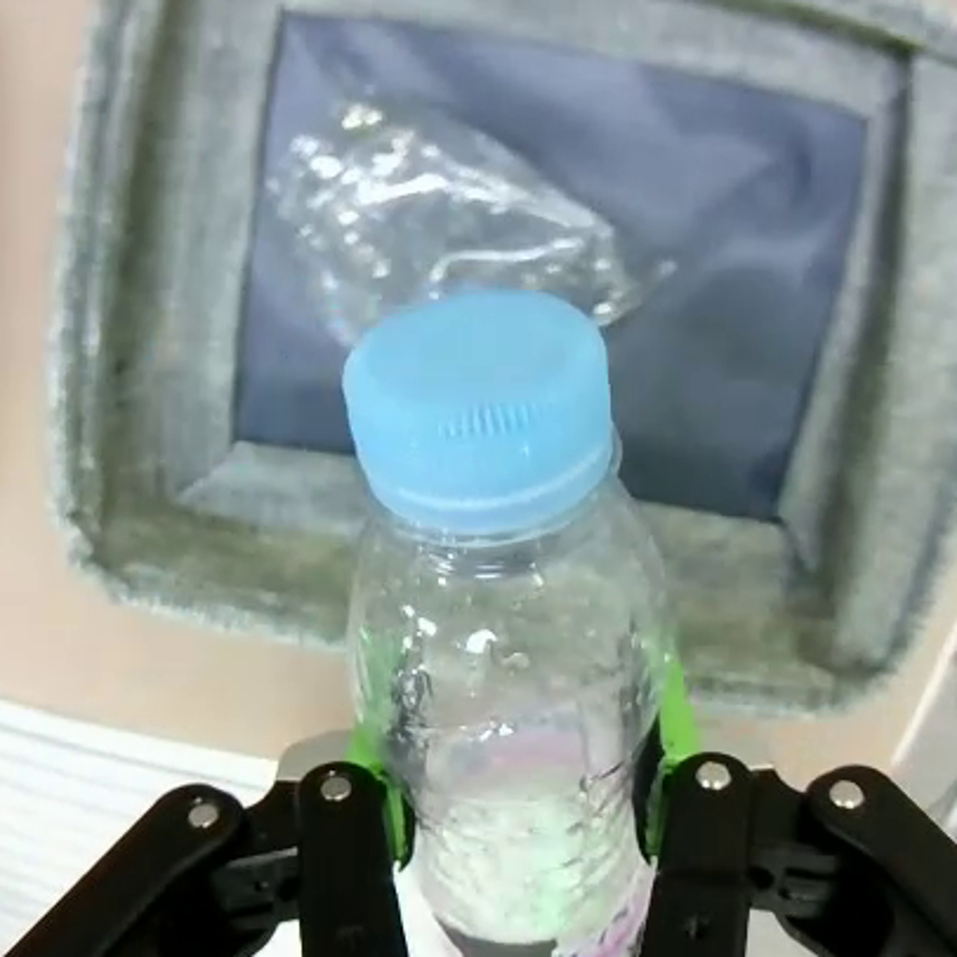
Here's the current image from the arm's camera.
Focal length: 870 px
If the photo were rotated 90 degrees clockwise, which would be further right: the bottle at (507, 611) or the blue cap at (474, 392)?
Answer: the blue cap
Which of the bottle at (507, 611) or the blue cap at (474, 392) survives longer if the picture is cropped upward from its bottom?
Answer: the blue cap
